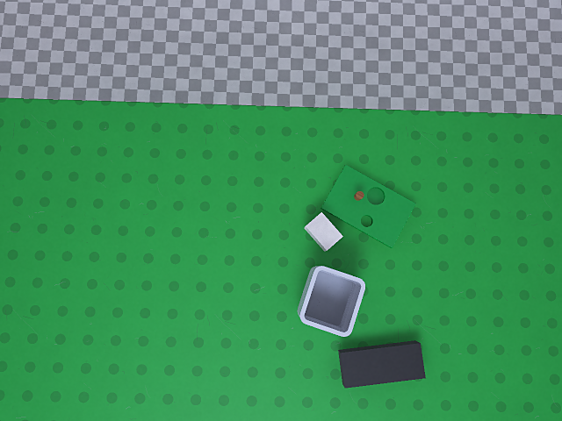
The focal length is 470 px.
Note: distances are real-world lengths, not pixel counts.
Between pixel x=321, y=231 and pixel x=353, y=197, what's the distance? about 3.4 in
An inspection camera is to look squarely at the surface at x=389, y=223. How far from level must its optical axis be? about 90 deg
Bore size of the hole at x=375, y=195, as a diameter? about 1.2 in
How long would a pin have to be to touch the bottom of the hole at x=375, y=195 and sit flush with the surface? about 0.3 in
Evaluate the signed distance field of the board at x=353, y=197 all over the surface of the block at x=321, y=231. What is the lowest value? about 0.4 in
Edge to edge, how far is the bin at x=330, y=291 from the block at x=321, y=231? about 1.1 in
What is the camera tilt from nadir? about 7 deg
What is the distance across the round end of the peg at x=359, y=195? about 0.5 in
